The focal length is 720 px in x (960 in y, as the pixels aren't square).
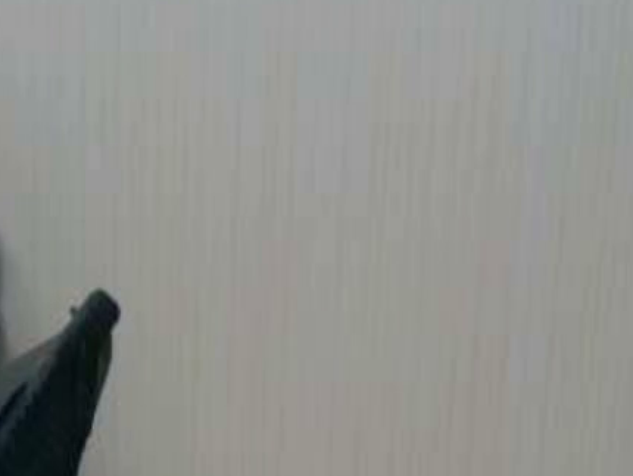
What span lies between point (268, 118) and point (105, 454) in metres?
0.56

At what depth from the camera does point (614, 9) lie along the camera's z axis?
3.626ft

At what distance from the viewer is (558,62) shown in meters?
1.13

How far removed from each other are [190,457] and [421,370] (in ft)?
1.44

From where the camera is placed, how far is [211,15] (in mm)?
1241

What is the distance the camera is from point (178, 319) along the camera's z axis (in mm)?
1290

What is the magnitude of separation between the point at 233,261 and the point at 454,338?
389 mm

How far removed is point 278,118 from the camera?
1227mm

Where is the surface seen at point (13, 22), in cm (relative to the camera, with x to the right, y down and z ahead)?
(-51.5, -27.1, 131.6)

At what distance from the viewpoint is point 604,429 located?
1135 mm

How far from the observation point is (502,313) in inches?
45.86

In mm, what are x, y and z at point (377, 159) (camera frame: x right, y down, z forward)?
(102, -93, 1197)

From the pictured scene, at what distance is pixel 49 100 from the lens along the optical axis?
1.31m

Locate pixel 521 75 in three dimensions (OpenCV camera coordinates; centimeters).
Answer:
(32.4, -18.8, 114.0)

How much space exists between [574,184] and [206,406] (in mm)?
687

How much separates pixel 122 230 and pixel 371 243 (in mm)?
439

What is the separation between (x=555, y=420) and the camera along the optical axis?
1152 millimetres

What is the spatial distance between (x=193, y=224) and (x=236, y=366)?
0.646ft
